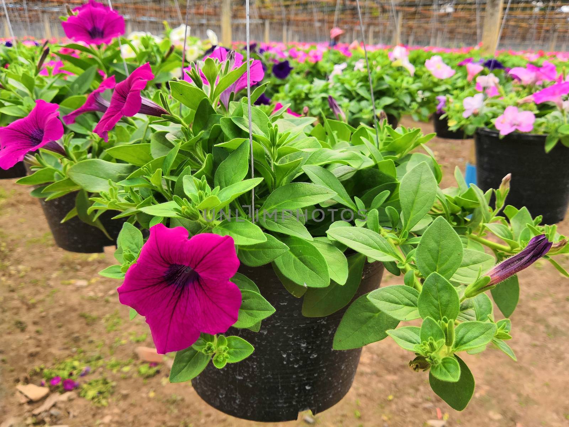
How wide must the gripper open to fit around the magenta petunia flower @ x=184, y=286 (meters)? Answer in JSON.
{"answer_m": 0.076}

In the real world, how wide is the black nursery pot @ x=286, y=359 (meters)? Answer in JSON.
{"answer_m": 0.187}

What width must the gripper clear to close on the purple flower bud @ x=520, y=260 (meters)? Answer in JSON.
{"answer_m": 0.011}

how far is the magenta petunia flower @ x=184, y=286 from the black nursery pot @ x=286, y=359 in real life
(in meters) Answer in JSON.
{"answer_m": 0.159}

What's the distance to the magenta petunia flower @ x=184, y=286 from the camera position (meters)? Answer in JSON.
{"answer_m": 0.380}

